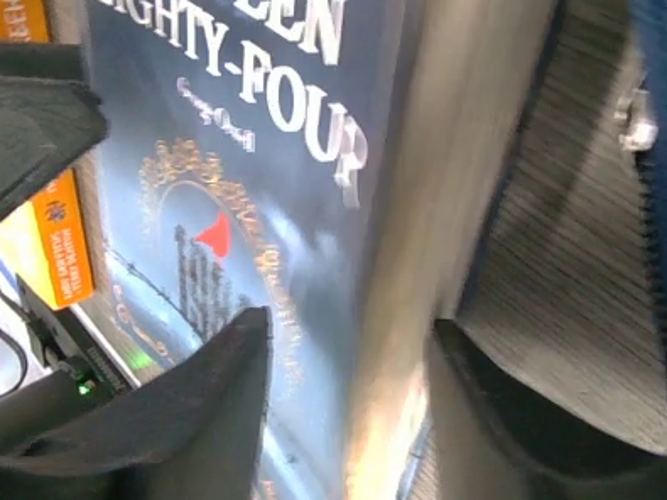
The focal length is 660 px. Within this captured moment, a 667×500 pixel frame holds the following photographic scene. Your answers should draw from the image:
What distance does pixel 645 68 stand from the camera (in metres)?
0.069

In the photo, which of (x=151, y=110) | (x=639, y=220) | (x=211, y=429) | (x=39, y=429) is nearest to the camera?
(x=211, y=429)

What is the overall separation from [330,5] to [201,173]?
2.63 inches

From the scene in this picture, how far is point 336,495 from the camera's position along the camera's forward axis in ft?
0.554

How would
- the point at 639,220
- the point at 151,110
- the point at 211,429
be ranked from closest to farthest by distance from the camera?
the point at 211,429 < the point at 639,220 < the point at 151,110

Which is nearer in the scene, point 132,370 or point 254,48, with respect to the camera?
point 254,48

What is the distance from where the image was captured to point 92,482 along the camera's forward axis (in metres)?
0.048

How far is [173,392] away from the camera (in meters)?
0.094

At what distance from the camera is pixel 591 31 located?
0.104m

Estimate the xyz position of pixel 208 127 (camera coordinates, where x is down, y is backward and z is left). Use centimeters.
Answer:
(-2.8, -15.3, 2.9)

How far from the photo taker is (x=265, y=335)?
135 mm

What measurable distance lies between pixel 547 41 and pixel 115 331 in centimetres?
28.5

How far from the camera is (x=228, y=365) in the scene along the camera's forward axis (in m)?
0.106

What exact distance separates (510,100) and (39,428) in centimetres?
31.0

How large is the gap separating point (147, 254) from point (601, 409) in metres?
0.143

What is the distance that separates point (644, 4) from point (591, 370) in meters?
0.082

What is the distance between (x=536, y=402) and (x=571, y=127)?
5.0cm

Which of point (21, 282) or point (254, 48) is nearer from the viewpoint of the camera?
point (254, 48)

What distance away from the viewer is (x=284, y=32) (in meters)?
0.121

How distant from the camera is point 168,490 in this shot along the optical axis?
66 millimetres

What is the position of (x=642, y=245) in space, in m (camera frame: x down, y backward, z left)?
(-0.001, -0.112, -0.053)

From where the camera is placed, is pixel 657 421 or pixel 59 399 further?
pixel 59 399

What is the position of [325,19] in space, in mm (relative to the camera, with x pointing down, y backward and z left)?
(-39, -111, 1)
